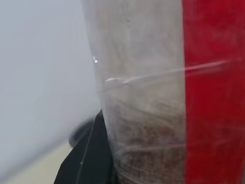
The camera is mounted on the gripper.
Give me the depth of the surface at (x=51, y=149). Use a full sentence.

The camera's distance to the surface at (x=51, y=149) comes out to 490 mm.

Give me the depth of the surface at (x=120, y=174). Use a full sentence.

The camera's distance to the surface at (x=120, y=174) comes out to 63 mm.

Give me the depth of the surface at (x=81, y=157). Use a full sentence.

The camera's distance to the surface at (x=81, y=157) comes out to 64 mm.

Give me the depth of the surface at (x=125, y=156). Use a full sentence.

The camera's distance to the surface at (x=125, y=156) comes out to 61 mm.

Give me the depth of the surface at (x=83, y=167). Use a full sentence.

The camera's distance to the surface at (x=83, y=167) comes out to 61 mm.

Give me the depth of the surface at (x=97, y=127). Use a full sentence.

The camera's distance to the surface at (x=97, y=127) comes out to 72 mm.

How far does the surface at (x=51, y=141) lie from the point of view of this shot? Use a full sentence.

The depth of the surface at (x=51, y=141) is 483 mm.

